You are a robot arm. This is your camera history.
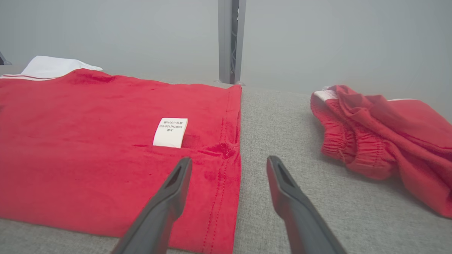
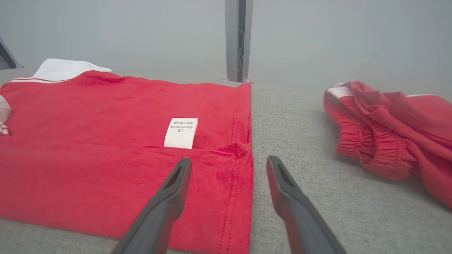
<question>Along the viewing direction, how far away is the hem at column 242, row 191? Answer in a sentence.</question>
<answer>The hem at column 242, row 191 is at a depth of 13.3 cm.</answer>
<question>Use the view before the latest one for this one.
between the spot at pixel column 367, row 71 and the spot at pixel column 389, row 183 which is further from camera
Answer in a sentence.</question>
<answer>Looking at the spot at pixel column 367, row 71 and the spot at pixel column 389, row 183, the one further back is the spot at pixel column 367, row 71.</answer>
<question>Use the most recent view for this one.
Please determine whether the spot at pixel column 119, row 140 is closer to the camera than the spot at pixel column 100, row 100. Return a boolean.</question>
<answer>True</answer>
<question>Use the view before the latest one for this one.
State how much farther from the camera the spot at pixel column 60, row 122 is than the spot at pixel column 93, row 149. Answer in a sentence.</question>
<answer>The depth of the spot at pixel column 60, row 122 exceeds that of the spot at pixel column 93, row 149 by 4.8 cm.</answer>
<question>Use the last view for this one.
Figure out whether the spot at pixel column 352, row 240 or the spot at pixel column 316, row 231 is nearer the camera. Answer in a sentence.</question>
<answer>Between the spot at pixel column 316, row 231 and the spot at pixel column 352, row 240, the one closer to the camera is the spot at pixel column 316, row 231.</answer>
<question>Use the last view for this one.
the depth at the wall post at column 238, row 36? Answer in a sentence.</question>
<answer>Measured from the camera, the wall post at column 238, row 36 is 56.6 cm away.</answer>
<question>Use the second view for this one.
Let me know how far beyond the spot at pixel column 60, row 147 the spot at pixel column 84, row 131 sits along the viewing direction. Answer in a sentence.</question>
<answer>The front-to-back separation from the spot at pixel column 60, row 147 back to the spot at pixel column 84, row 131 is 3.3 cm.</answer>
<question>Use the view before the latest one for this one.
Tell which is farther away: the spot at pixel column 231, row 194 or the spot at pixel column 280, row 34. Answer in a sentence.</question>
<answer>Of the spot at pixel column 231, row 194 and the spot at pixel column 280, row 34, the more distant from the viewpoint is the spot at pixel column 280, row 34.</answer>
